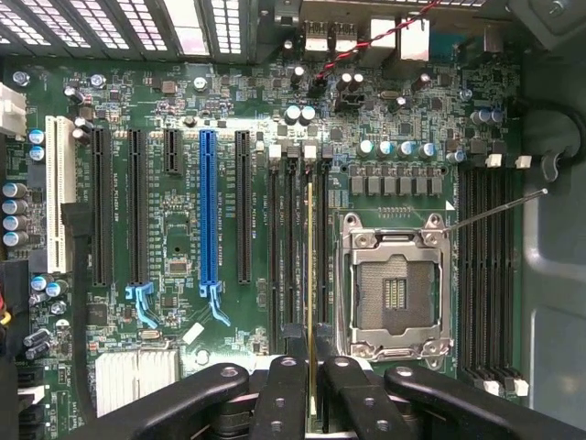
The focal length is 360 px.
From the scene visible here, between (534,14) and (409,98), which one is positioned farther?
(409,98)

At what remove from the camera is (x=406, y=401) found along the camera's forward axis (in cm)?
9.6

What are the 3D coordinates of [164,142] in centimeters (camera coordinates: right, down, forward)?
(-7.4, -4.7, 20.7)

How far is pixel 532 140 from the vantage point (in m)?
0.239

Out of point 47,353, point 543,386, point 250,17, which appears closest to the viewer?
point 250,17

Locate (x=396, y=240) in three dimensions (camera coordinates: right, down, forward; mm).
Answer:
(66, 10, 230)

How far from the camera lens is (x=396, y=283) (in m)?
0.232

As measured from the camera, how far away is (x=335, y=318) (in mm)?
228

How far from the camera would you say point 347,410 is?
0.083 metres

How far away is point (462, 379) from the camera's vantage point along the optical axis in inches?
9.29

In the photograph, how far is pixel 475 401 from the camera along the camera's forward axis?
85mm

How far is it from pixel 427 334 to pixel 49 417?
236mm

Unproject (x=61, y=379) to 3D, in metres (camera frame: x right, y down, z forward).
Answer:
(-0.137, 0.092, 0.212)

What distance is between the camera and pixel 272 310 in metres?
0.223

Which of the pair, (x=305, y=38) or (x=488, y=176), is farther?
(x=488, y=176)

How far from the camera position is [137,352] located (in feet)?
0.706

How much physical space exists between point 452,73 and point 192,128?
0.569 ft

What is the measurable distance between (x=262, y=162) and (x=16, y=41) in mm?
146

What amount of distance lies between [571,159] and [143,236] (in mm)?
259

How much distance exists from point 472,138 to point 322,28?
0.121 meters

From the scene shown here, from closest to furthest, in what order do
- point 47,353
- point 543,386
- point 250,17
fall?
point 250,17 < point 47,353 < point 543,386

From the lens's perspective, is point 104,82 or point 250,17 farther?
point 104,82

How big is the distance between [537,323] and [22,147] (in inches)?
13.31
